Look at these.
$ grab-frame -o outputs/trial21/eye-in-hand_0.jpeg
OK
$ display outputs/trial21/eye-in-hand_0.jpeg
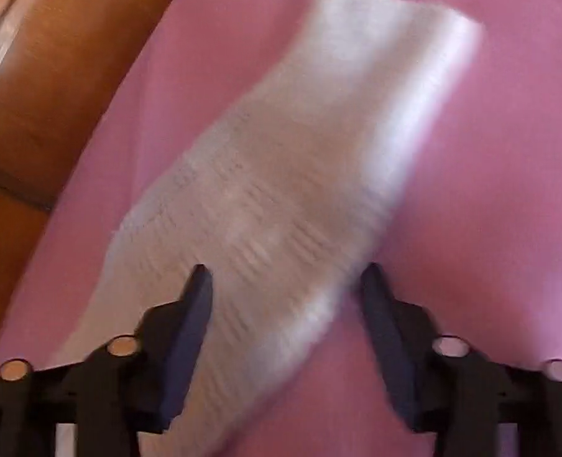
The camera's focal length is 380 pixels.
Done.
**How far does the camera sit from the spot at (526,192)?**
Around 8.6cm

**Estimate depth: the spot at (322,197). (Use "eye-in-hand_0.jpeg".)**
Around 12.9cm

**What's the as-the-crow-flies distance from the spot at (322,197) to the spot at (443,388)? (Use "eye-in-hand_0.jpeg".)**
Around 7.8cm

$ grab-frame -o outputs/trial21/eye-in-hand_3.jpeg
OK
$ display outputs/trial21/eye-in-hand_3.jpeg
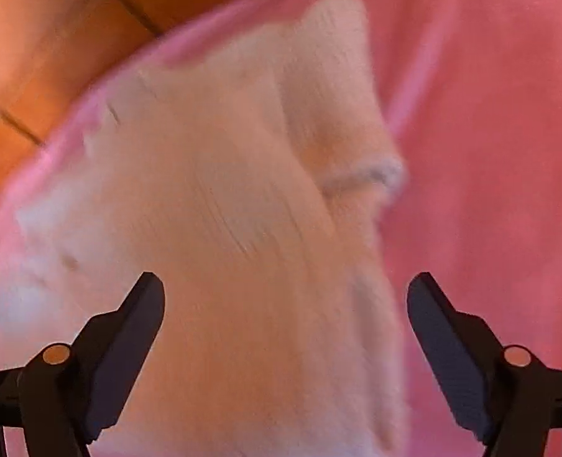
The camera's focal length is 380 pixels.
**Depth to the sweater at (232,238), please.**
Around 22.8cm

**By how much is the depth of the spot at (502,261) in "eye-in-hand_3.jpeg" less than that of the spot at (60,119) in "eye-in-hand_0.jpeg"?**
17.4cm

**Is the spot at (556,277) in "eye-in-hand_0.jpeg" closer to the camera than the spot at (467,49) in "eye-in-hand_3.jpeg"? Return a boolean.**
True

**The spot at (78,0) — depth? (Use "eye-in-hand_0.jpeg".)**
Around 25.7cm

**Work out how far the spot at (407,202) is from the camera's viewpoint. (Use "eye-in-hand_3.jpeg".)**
Around 18.3cm

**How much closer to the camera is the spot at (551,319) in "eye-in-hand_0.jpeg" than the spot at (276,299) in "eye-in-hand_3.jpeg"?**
12.2cm

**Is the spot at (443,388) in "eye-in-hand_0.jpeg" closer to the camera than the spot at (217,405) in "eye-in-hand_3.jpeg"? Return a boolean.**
True

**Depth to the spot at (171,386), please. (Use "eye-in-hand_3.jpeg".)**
Around 21.4cm

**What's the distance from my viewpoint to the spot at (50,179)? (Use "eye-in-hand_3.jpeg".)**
Around 51.5cm

